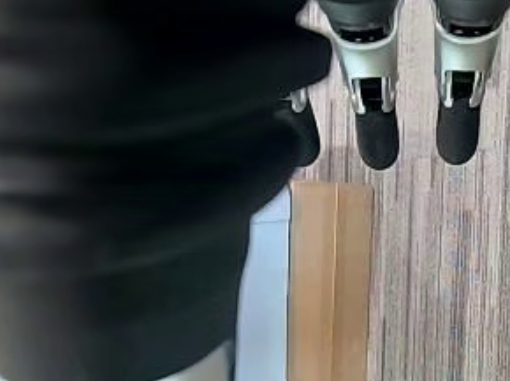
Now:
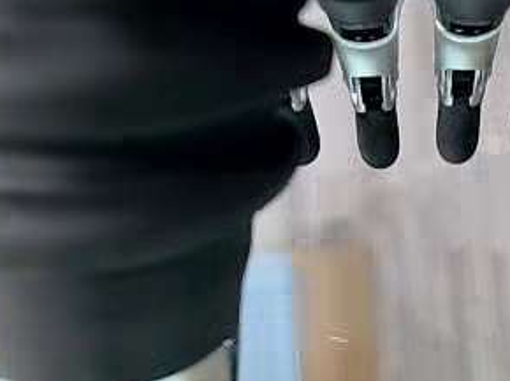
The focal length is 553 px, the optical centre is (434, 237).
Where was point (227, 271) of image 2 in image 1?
on the gripper
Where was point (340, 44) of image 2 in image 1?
on the gripper
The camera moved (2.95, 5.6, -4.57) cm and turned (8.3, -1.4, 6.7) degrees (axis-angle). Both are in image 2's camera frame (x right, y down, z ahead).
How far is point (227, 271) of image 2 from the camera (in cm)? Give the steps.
Same point in image 1: it moves with the camera, so can't triangulate
Depth by eye ~ 6.7 cm
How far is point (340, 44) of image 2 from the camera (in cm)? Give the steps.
Same point in image 1: it moves with the camera, so can't triangulate
Depth by eye ~ 13.8 cm
